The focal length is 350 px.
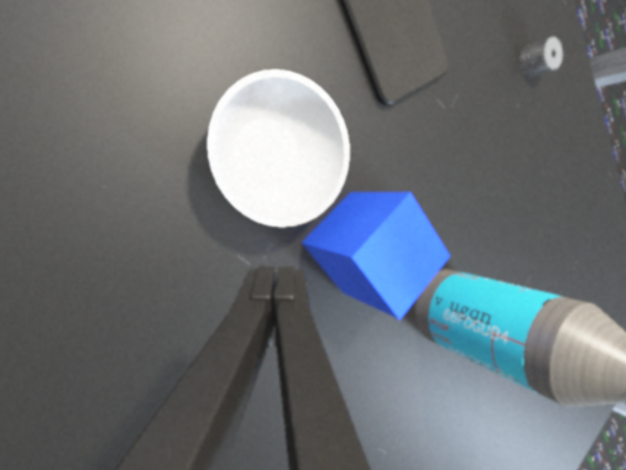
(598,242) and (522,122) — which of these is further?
(598,242)

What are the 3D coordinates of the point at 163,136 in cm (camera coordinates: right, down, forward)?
(-8.6, -5.6, 19.2)

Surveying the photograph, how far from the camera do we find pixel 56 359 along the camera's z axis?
0.18 meters

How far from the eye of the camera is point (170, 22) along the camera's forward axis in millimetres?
187

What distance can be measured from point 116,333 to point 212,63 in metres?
0.17

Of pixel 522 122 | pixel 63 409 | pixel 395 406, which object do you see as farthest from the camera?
pixel 522 122

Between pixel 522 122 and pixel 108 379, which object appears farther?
pixel 522 122

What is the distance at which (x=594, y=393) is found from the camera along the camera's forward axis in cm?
20.4

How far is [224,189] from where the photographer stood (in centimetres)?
18.0

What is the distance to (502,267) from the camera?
1.159 feet

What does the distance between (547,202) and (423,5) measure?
0.808 feet

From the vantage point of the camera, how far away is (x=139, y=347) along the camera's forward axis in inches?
7.82

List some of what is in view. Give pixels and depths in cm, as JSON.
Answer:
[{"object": "bowl", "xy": [278, 148], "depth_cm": 22.2}, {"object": "phone", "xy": [386, 15], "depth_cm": 24.6}, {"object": "bottle", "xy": [543, 343], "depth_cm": 21.5}, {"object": "gear", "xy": [541, 56], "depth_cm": 31.6}, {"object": "block", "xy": [378, 249], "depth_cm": 19.8}]

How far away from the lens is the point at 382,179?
0.27 metres

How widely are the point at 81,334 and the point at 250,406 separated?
0.12m

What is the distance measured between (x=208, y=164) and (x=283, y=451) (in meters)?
0.21

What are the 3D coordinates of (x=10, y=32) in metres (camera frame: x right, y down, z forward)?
(-0.144, -0.096, 0.154)

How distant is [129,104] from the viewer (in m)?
0.18
